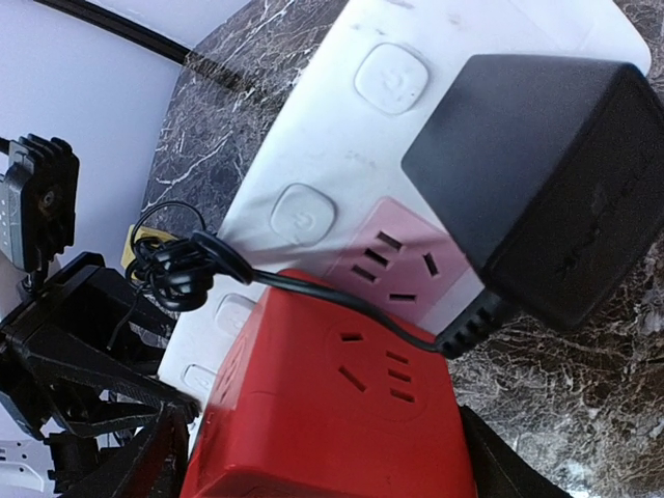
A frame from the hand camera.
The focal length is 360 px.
gripper to the black adapter at (535, 161): go left or go right? Answer: right
What's the approach-axis offset to the white power strip at (326, 187) from the fingertips? Roughly is fine. Answer: 24 mm
aligned with the white power strip at (326, 187) within 27 mm? Answer: no
